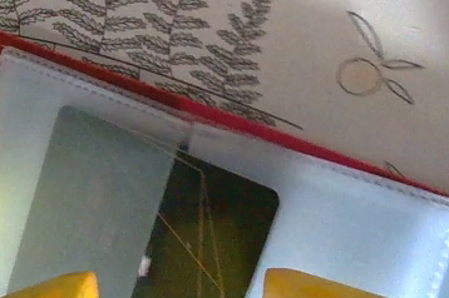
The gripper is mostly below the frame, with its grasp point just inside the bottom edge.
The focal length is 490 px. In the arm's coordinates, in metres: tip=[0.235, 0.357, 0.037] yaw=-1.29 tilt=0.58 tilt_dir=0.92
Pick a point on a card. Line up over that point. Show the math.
Card: at (210, 223)
Where the gripper would land: (203, 274)
Offset right in the image ≈ 0.001 m
Offset up in the image ≈ 0.011 m
Image right, in the arm's axes = (cos(yaw), sin(yaw)) = (cos(-1.29), sin(-1.29)) = (0.277, -0.961)
Image up, in the arm's axes = (-sin(yaw), cos(yaw)) = (0.961, 0.277)
Move = offset right × image right + offset up × image up = 0.001 × (0.277, -0.961) + 0.011 × (0.961, 0.277) = (0.011, 0.002) m
New position = tip + move = (0.235, 0.357) + (0.011, 0.002) = (0.246, 0.359) m
Length of the move = √(0.011² + 0.002²) = 0.011 m
Lined up before the move (within 0.02 m)? 0.011 < 0.02, so yes
